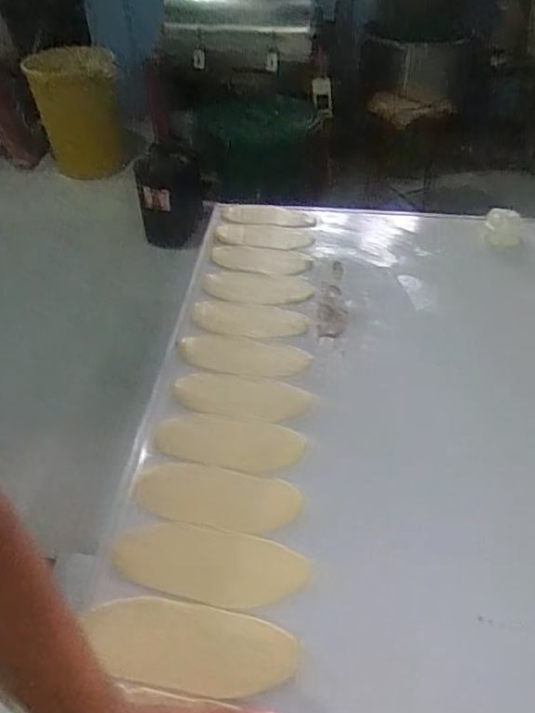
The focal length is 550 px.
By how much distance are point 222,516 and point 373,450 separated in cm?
19.9

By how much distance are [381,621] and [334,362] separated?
36.1cm

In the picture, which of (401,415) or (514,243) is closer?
(401,415)

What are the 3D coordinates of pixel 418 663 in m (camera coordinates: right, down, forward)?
(0.141, 0.285, 0.507)

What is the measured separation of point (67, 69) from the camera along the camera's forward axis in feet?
8.225

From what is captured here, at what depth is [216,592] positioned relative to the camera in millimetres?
553

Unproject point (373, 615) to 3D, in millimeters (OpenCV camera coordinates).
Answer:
(104, 253, 535)

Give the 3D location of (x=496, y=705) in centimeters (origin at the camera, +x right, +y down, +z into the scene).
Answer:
(21.1, 32.1, 50.2)

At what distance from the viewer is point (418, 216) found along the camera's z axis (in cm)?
108.5

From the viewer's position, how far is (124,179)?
234.8 centimetres

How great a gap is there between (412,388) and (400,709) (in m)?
0.374

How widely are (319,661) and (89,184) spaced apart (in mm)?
2535

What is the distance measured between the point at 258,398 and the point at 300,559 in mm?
233

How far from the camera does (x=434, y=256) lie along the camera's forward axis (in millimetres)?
996

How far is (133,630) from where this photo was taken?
521mm

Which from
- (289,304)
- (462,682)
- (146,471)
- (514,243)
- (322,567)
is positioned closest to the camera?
(462,682)

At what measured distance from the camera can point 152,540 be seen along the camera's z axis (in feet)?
1.933

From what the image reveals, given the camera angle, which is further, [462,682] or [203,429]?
[203,429]

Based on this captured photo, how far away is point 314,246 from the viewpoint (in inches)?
40.31

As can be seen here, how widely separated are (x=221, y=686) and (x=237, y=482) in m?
0.216

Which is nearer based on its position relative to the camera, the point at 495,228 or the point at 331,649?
the point at 331,649

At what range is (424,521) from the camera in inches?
23.48

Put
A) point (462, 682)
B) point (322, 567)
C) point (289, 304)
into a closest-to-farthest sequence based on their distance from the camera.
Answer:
point (462, 682) < point (322, 567) < point (289, 304)
